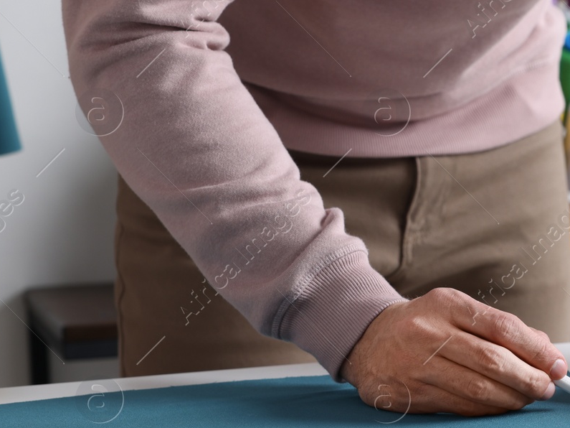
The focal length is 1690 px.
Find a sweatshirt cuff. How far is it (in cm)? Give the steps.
Location: (335, 309)
Edges: (296, 345), (374, 271)
Apparent size = sqrt((374 - 296)^2 + (345 - 271)^2) = 108 px
Physical size: about 8.9 cm
Distance from the camera = focal length * physical size / apparent size = 1690 * 8.9 / 108 = 139.3 cm
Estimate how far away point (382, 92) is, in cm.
158.6
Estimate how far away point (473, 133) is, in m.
1.651
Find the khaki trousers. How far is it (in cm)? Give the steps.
Location: (401, 237)
Edges: (116, 306), (567, 206)
Apparent size = sqrt((567 - 116)^2 + (306 - 206)^2) = 462 px
Physical size: about 44.6 cm
Distance from the camera = focal length * physical size / apparent size = 1690 * 44.6 / 462 = 163.1 cm
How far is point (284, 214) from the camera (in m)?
1.388
